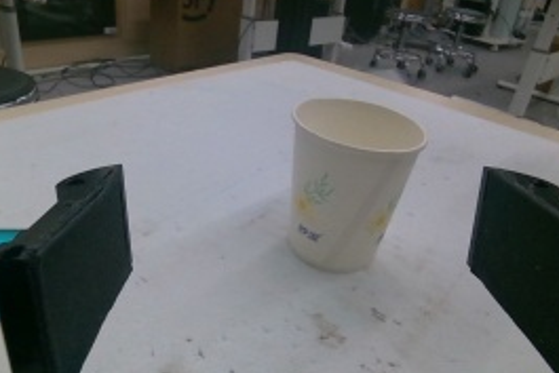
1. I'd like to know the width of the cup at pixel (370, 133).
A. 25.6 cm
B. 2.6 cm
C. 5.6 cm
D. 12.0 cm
C
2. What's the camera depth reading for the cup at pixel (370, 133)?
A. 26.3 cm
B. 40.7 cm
A
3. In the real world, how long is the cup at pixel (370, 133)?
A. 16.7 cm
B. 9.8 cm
B
